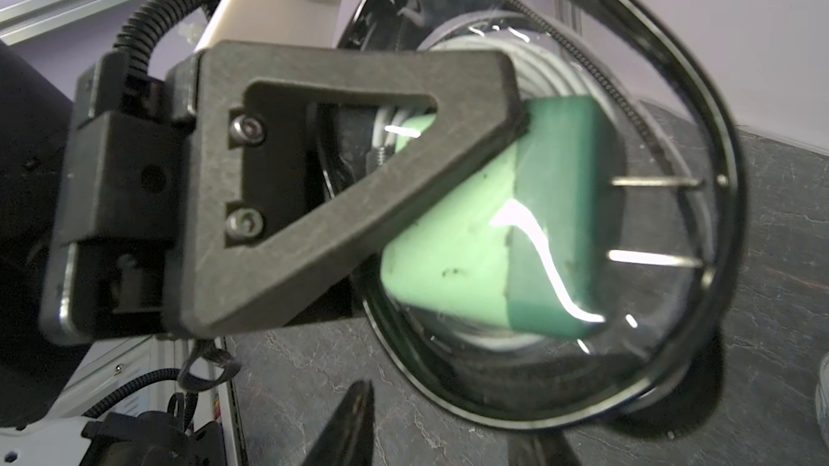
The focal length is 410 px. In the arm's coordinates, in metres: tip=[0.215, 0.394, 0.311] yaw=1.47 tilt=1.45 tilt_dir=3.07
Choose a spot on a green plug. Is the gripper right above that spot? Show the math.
Green plug: pixel (502, 229)
Going straight down, the gripper lands at: (439, 408)
Error right in the image ≈ 0.023 m
Error up in the image ≈ 0.008 m
Image right, in the arm's axes = (cos(yaw), sin(yaw)) = (cos(1.47), sin(1.47)) = (0.101, 0.995)
Image up, in the arm's axes = (-sin(yaw), cos(yaw)) = (-0.995, 0.101)
Move = error right * image right + error up * image up = 0.023 * (0.101, 0.995) + 0.008 * (-0.995, 0.101) = (-0.006, 0.024) m
New position = tip + move = (0.215, 0.394) + (-0.006, 0.024) = (0.209, 0.418) m
Distance to move = sqrt((-0.006)^2 + 0.024^2) = 0.025 m
Lined up (within 0.02 m)? 0.025 >= 0.02, so no
